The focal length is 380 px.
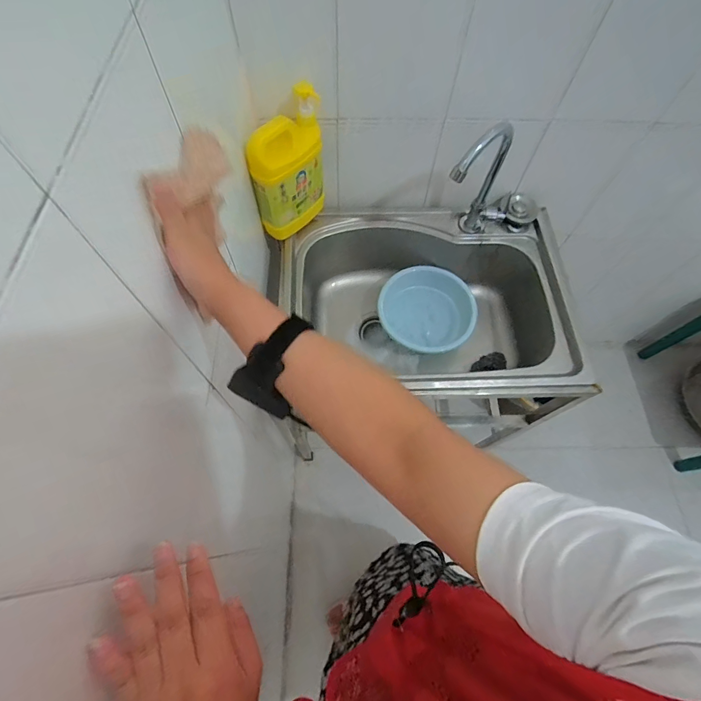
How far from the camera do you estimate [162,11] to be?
576mm

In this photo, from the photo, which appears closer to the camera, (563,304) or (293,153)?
(293,153)

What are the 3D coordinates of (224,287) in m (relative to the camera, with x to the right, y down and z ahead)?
(-0.117, -0.059, 0.356)

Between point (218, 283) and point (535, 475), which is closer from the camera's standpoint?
point (218, 283)

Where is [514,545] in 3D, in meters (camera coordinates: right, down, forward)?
(0.095, 0.113, 0.222)

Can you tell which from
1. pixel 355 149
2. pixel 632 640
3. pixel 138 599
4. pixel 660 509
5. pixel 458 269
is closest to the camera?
pixel 632 640

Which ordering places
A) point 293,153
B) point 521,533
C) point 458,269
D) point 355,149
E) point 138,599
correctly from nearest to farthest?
point 521,533 → point 138,599 → point 293,153 → point 355,149 → point 458,269

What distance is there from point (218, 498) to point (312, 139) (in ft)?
2.02

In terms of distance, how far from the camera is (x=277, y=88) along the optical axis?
0.66m

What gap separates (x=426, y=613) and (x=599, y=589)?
1.109ft

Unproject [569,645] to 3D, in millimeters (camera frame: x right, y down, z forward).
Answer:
(110, 149, 193)

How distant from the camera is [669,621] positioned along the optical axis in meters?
0.16

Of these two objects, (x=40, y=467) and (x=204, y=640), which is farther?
(x=204, y=640)

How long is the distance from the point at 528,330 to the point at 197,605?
2.605 feet

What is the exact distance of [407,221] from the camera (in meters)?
0.88

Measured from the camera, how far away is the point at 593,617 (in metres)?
0.18

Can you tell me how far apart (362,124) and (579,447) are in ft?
4.57

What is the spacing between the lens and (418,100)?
0.69 meters

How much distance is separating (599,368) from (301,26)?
1488mm

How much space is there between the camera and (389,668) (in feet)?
1.36

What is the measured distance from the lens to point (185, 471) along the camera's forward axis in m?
0.39

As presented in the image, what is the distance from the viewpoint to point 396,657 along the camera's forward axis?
41.9cm

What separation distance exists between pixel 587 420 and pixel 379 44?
4.699 feet
